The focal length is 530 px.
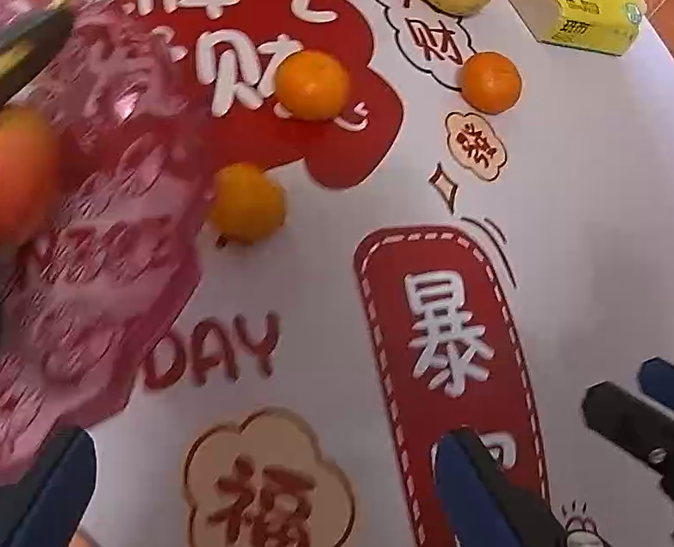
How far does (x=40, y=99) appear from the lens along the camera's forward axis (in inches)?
9.40

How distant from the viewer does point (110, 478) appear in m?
0.21

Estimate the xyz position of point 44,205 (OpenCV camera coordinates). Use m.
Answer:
(-0.127, -0.031, 0.205)

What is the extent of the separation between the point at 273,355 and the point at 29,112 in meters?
0.16

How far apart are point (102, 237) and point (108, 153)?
0.04 m

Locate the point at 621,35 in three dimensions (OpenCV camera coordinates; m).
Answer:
(0.297, -0.239, 0.444)

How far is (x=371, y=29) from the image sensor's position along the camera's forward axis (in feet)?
1.21

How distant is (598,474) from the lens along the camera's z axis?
0.29 meters

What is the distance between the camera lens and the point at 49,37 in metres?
0.19

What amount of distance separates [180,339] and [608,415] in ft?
0.62

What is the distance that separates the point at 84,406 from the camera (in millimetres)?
158

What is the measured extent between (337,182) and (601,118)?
0.925 ft

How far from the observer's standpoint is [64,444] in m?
0.09

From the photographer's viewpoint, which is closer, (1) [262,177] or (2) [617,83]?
(1) [262,177]

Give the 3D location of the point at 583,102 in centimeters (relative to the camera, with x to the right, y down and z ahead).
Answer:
(22.4, -15.3, 42.3)

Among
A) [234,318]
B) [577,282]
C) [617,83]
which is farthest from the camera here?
[617,83]

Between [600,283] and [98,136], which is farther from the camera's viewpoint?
[600,283]

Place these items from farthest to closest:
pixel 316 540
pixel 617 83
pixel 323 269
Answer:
pixel 617 83 → pixel 323 269 → pixel 316 540

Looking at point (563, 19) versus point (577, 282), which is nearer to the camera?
point (577, 282)

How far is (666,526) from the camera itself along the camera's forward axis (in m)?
0.30

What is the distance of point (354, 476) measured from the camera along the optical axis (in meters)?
0.25

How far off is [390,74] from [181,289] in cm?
24.5

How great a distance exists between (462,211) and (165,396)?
208 millimetres
